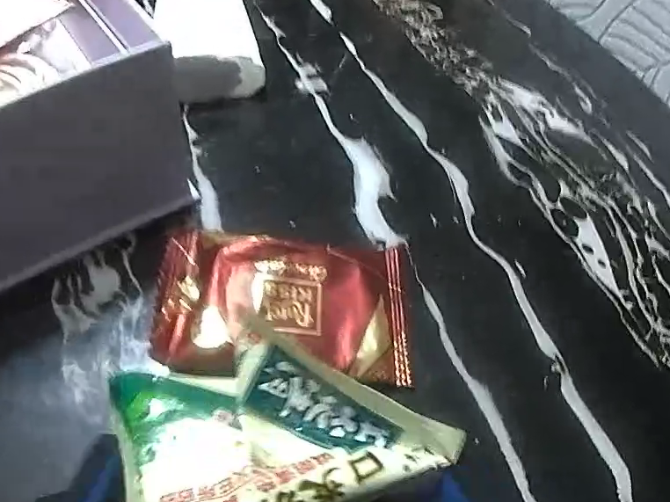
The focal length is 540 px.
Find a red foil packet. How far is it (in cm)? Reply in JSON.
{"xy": [340, 302], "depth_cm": 13.8}
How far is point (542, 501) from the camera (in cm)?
11.8
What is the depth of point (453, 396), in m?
0.134
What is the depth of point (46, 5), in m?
0.179
